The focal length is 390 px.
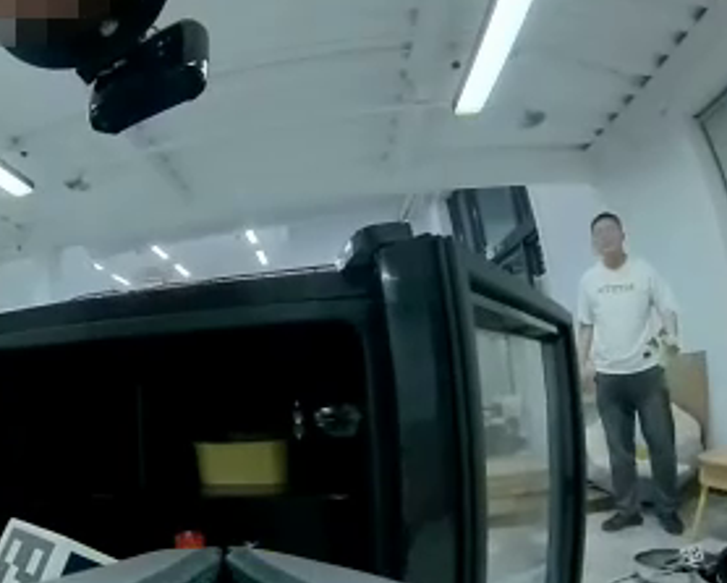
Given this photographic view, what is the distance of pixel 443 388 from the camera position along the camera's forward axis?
0.717 ft

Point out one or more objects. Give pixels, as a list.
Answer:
- fridge (207, 414)
- person (626, 356)

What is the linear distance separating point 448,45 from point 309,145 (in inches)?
50.75

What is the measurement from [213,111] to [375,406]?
276.1cm

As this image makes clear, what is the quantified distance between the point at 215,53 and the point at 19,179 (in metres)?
1.588

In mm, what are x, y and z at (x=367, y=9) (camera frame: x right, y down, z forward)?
(106, -1526, 2009)

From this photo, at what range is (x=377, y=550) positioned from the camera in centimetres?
23.5

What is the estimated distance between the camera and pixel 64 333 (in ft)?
0.788

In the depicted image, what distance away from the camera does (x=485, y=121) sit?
3204mm

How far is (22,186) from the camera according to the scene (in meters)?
2.068

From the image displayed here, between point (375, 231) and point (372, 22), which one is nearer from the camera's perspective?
point (375, 231)

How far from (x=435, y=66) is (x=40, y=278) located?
12.549ft

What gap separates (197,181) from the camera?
3.242m

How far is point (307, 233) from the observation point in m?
4.489

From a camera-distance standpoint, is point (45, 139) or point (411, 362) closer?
point (411, 362)

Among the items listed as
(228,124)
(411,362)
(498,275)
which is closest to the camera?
(411,362)

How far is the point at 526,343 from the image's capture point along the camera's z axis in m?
0.447

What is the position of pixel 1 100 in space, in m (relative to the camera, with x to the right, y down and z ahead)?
(-2.082, -1.313, 1.667)
